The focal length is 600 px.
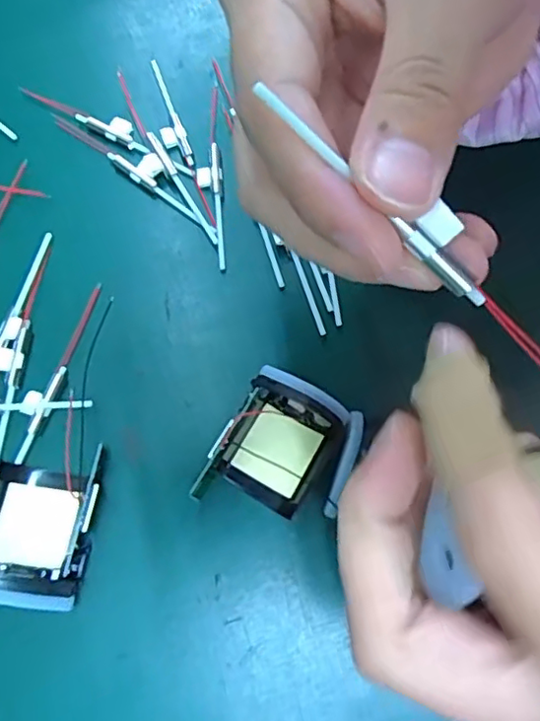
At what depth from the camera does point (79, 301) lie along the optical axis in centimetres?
23.8

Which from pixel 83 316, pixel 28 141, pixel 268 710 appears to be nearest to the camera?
pixel 268 710

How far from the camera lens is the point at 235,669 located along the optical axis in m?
0.206

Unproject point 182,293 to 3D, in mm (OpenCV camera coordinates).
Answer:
(-35, -28, 242)

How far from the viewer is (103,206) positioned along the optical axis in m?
0.251

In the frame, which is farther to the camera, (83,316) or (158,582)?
(83,316)

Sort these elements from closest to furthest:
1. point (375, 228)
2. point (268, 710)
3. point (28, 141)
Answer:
point (375, 228), point (268, 710), point (28, 141)

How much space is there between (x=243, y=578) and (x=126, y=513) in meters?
0.047

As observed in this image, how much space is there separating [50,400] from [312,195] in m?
0.149

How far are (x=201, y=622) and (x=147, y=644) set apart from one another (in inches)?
0.74

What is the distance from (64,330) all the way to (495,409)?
0.573ft

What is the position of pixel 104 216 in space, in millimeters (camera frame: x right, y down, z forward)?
(-70, -62, 250)

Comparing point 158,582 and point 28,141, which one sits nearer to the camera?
point 158,582

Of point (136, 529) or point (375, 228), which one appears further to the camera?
point (136, 529)

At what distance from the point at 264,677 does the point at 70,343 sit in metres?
0.134

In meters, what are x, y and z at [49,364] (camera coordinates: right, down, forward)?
(-0.084, 0.000, 0.230)

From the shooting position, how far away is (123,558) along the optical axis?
0.705 ft

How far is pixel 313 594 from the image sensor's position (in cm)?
20.6

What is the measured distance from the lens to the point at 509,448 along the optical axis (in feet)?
0.344

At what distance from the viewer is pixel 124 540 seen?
0.216 m

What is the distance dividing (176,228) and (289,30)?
0.454 ft

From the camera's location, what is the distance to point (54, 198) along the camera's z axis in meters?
0.251

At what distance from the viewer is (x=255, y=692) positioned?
8.01 inches
